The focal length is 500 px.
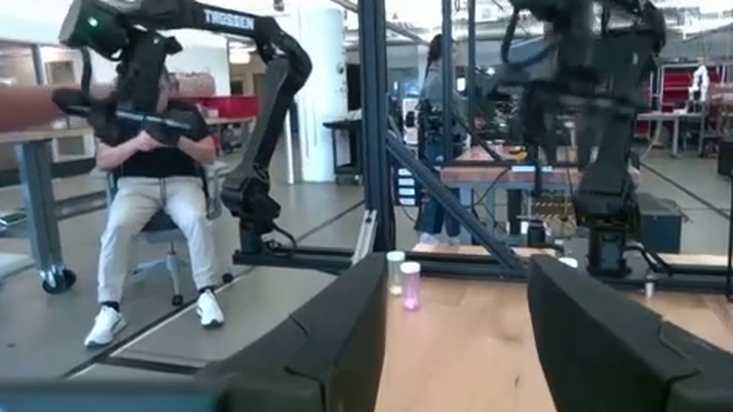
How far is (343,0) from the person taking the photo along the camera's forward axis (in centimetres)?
523.0

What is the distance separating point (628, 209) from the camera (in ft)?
2.285

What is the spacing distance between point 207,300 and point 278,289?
552 mm

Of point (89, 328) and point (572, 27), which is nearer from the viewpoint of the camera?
point (572, 27)

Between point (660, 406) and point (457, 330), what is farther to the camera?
point (457, 330)

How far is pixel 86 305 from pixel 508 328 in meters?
3.191

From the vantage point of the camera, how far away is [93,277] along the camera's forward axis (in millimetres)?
3689

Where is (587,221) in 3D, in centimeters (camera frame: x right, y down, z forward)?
(33.6, 2.4, 73.0)

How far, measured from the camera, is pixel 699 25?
14.216 ft

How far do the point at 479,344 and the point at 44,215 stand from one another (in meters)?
3.500

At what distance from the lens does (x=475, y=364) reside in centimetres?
54.4

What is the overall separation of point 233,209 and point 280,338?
86.4 centimetres

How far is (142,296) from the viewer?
3301 mm

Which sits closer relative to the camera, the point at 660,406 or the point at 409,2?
the point at 660,406

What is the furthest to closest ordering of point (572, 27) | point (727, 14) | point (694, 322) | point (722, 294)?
point (727, 14)
point (722, 294)
point (694, 322)
point (572, 27)

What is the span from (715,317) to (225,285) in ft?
10.249

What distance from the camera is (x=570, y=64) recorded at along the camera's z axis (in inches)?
20.67

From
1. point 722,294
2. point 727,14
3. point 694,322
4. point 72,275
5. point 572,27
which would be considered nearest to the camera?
point 572,27

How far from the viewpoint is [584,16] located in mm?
524

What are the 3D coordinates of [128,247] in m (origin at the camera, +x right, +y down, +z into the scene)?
(-1.250, 0.219, 2.782)

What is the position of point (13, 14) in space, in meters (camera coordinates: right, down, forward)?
(-3.099, -1.690, 4.641)

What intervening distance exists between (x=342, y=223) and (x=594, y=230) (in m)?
3.679

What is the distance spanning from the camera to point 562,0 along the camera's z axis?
0.507m
